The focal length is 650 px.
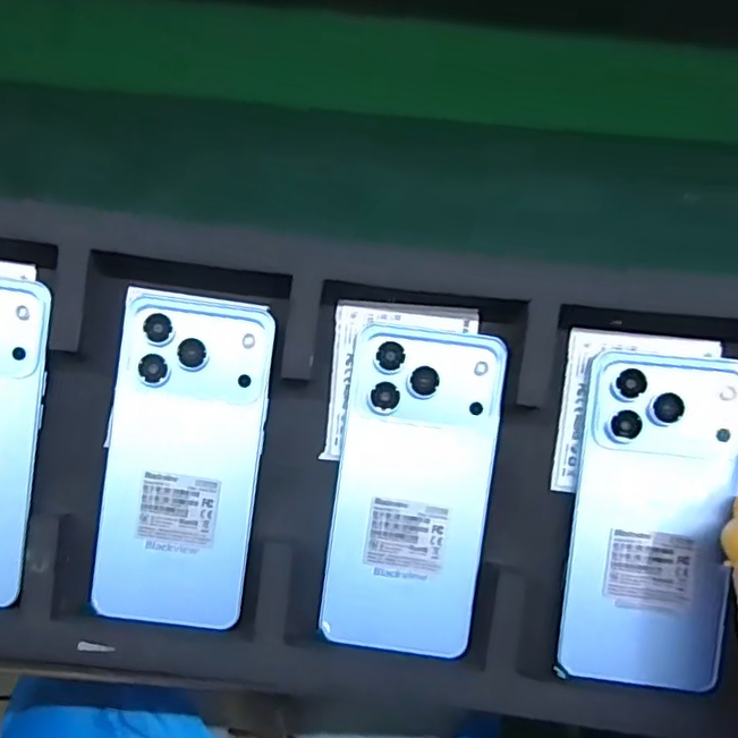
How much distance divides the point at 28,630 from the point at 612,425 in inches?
11.93

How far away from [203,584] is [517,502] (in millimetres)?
166

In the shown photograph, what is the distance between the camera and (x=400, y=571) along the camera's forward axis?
1.068 feet

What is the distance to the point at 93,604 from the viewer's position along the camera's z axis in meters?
0.29

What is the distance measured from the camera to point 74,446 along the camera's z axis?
30.9cm

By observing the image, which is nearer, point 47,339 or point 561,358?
point 47,339

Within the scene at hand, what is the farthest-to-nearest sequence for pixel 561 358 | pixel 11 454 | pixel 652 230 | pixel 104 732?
pixel 652 230, pixel 104 732, pixel 561 358, pixel 11 454

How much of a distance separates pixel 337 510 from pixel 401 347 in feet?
0.29

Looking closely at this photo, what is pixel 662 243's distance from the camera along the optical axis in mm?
483

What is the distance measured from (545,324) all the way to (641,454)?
8.1 centimetres

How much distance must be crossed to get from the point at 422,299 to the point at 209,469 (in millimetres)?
139

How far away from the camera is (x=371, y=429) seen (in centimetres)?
33.3

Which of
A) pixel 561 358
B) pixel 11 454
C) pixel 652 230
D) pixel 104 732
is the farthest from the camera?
pixel 652 230

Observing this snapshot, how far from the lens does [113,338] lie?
31.8 cm

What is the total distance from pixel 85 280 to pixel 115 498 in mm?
108

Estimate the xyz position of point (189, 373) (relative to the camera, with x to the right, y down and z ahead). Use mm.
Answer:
(-91, 3, 322)

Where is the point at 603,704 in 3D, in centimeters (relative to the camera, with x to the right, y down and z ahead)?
(11.7, 17.0, 32.9)

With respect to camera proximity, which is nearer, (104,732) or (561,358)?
(561,358)

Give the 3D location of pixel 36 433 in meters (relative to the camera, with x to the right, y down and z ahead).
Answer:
(-0.166, 0.032, 0.305)

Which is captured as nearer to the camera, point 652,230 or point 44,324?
point 44,324

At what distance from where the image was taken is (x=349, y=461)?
33.0 centimetres

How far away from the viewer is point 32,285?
0.32 m

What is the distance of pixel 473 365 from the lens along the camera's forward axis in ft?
1.12
